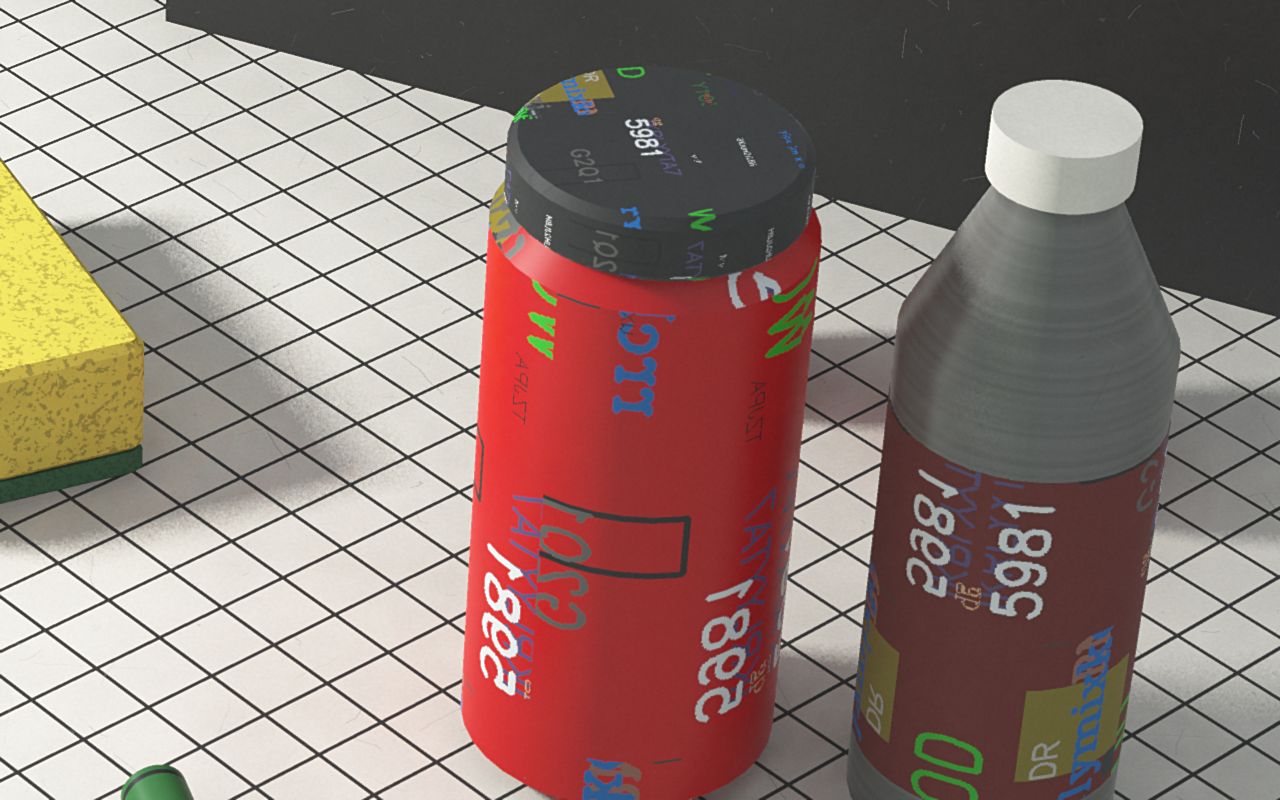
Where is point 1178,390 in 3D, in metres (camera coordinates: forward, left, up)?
(1.231, -0.131, 0.002)

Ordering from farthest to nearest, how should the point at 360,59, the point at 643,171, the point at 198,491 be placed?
1. the point at 360,59
2. the point at 198,491
3. the point at 643,171

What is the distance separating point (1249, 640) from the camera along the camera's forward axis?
3.767 feet

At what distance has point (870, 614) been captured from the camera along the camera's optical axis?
106.4 cm

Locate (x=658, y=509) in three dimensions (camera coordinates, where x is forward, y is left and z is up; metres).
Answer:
(1.031, -0.004, -0.022)

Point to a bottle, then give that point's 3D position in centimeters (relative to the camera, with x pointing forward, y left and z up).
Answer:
(1019, 476), at (101.7, -7.6, -1.5)

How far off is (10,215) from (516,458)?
207mm

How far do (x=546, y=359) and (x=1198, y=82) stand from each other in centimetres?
27.6

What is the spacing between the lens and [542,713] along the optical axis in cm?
106.5

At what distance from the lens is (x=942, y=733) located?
3.467ft

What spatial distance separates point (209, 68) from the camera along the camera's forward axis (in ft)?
4.356

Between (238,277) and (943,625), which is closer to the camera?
(943,625)

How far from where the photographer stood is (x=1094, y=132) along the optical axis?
100.0 centimetres

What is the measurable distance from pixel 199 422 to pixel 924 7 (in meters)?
0.212

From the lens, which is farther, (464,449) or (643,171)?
(464,449)

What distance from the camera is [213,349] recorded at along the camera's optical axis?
121.8 cm

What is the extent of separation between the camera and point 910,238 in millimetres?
1281

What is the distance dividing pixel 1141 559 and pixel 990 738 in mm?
49
